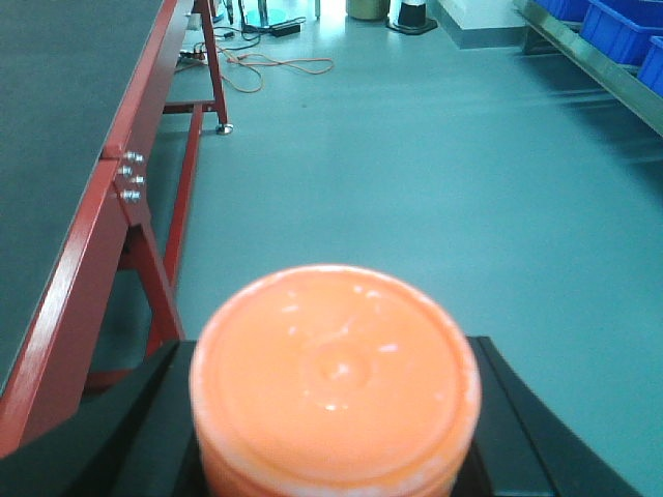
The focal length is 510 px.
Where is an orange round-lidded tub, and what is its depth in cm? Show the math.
Position in the image: (335, 379)
Endpoints: (190, 381), (480, 381)
Size in pixels = 480 - 190 = 290 px
Real size ≈ 4.8 cm
Depth = focal length * real size / size in pixels = 510 * 4.8 / 290 = 8.4 cm
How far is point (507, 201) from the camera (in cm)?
187.5
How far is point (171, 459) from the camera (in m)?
0.085
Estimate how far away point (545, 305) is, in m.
1.506
